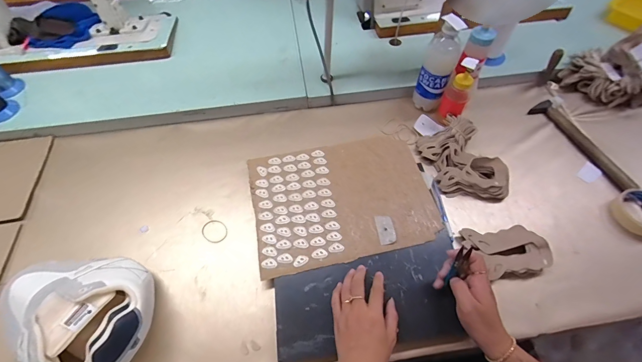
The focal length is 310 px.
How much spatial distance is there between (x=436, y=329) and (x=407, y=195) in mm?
220

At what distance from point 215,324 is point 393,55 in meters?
0.73

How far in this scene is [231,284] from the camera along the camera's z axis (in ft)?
1.71

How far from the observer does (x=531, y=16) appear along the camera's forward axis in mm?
826

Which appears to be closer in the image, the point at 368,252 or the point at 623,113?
the point at 368,252

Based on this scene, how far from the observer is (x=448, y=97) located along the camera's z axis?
2.082 ft

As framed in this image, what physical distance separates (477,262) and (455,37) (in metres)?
0.41

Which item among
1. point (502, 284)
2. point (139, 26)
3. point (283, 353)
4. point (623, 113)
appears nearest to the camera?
point (283, 353)

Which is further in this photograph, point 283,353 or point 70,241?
point 70,241

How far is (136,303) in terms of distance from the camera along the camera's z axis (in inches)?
17.40

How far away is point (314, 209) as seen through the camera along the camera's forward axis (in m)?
0.56

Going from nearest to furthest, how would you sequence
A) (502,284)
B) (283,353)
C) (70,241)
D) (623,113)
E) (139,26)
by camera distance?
(283,353)
(502,284)
(70,241)
(623,113)
(139,26)

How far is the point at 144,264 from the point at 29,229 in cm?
24.2

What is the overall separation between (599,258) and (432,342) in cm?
34.3

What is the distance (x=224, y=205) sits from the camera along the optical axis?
599mm

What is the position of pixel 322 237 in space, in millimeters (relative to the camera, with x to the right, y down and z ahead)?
(3, 95, 531)

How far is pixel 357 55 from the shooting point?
81.5 centimetres

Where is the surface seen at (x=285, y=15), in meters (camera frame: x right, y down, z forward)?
(-0.099, -0.472, 0.883)

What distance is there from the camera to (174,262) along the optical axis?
0.54 m

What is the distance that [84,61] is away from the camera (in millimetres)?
782

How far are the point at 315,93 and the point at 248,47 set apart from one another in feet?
0.84

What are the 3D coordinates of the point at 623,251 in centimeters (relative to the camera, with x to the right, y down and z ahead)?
(53.1, 12.3, 53.5)
